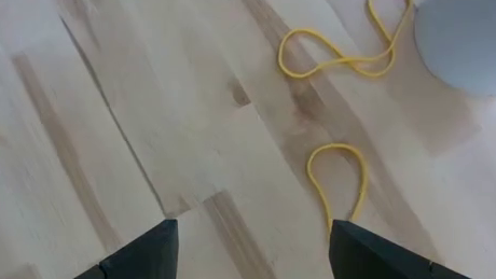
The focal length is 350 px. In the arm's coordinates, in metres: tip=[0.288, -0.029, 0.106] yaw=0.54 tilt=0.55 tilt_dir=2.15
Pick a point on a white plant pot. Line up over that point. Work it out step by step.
White plant pot: at (488, 35)
Spot straight below the gripper: (249, 242)
Gap right in the image ≈ 0.133 m
Gap up in the image ≈ 0.114 m
Image right, in the arm's axes = (cos(yaw), sin(yaw)) = (cos(0.54), sin(0.54)) = (0.858, 0.514)
Image up, in the arm's axes = (-sin(yaw), cos(yaw)) = (-0.514, 0.858)
Move = gap right · image right + gap up · image up = 0.133 · (0.858, 0.514) + 0.114 · (-0.514, 0.858) = (0.056, 0.166) m
Goal = tip + move = (0.288, -0.029) + (0.056, 0.166) = (0.344, 0.137) m
Length of the move = √(0.056² + 0.166²) = 0.175 m
Lined up before moving (within 0.02 m)? 0.175 ≥ 0.02, so no
